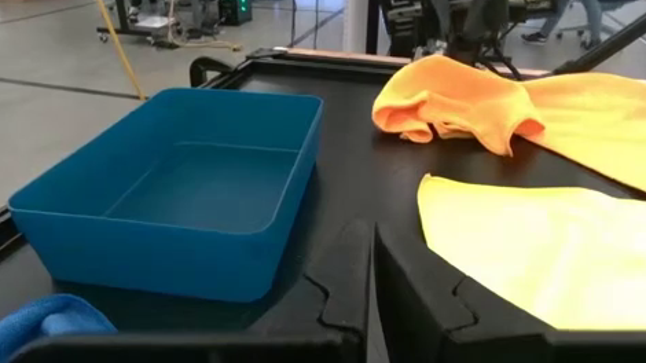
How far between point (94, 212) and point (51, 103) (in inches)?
117.70

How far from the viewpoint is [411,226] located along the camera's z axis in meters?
0.406

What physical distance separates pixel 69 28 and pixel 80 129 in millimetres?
2756

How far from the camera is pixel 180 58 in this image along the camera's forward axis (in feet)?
12.379

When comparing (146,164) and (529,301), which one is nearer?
(529,301)

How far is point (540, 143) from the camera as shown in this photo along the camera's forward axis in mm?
540

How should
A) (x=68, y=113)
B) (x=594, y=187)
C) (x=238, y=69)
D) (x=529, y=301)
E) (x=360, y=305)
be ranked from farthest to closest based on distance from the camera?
1. (x=68, y=113)
2. (x=238, y=69)
3. (x=594, y=187)
4. (x=529, y=301)
5. (x=360, y=305)

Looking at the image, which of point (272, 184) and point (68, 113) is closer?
point (272, 184)

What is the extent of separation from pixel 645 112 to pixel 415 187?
1.301 ft

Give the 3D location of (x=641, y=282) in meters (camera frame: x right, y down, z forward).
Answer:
(0.245, 0.078, 0.338)

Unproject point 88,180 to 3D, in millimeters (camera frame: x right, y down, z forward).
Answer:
(-205, -1, 391)

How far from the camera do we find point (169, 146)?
523 mm

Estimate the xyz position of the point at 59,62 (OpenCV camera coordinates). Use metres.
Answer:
(-2.161, -0.977, 3.629)

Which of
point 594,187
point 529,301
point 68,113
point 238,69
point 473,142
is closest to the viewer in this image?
point 529,301

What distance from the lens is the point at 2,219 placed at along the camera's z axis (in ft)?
1.249

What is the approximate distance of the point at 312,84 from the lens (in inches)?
28.91

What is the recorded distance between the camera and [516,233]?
1.295 ft

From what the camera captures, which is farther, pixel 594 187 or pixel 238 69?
pixel 238 69

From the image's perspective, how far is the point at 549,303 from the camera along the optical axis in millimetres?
321

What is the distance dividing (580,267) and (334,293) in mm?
355

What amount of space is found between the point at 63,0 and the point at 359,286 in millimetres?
6753

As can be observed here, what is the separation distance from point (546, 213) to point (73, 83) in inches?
139.01

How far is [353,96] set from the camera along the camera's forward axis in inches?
26.96
